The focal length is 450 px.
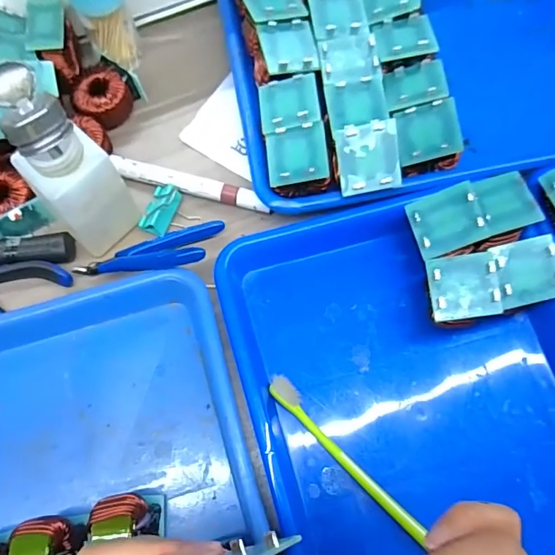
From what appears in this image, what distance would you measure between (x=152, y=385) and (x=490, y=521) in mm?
256

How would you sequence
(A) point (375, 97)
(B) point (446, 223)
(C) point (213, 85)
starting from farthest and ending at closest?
(C) point (213, 85)
(A) point (375, 97)
(B) point (446, 223)

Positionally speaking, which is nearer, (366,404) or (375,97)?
(366,404)

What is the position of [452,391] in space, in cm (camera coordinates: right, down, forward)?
(13.4, 9.0, 33.4)

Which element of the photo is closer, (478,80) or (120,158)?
(120,158)

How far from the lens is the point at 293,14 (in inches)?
16.48

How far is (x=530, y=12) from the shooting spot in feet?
1.616

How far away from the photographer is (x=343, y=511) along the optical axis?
293 millimetres

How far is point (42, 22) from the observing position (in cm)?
41.5

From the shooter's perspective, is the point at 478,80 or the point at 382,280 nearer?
the point at 382,280

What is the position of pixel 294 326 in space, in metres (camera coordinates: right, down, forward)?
(0.013, 0.043, 0.356)

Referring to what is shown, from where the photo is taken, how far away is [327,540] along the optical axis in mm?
284

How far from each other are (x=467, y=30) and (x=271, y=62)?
0.215 metres

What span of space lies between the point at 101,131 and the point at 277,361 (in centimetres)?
24.8

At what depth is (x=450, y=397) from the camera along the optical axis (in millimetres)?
333

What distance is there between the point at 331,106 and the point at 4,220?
0.904ft

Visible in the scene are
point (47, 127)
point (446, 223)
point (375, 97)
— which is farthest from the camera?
point (375, 97)

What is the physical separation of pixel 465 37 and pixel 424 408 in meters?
0.365

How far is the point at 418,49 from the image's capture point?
402 millimetres

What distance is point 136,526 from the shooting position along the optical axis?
261 mm

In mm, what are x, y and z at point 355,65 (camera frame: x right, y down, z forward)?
(61, -159, 405)

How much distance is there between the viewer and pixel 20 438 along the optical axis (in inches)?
12.57

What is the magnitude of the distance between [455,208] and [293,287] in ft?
0.427
